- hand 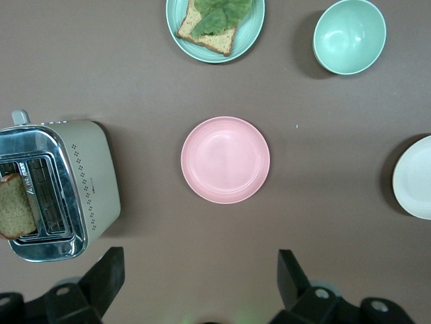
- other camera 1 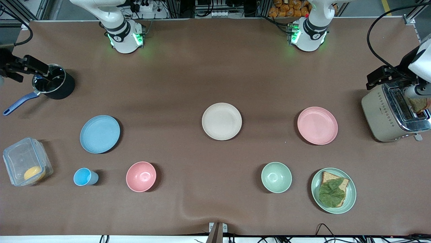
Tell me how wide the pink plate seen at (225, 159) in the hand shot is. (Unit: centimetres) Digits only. 20.1
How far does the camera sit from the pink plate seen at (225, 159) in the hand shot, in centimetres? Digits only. 60.4
